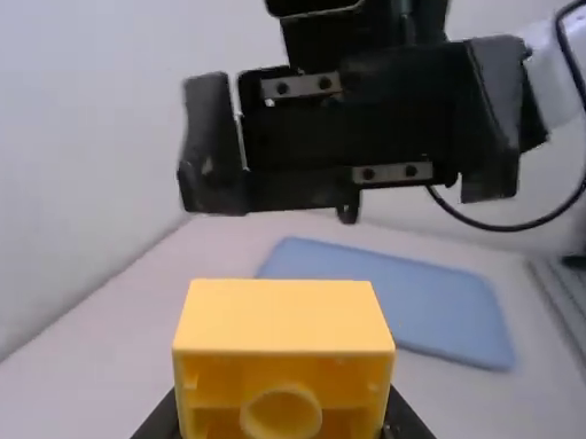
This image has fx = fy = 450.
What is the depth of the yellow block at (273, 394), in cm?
6.4
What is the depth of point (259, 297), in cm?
6.9
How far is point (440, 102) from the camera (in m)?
0.191
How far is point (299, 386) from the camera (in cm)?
6.3
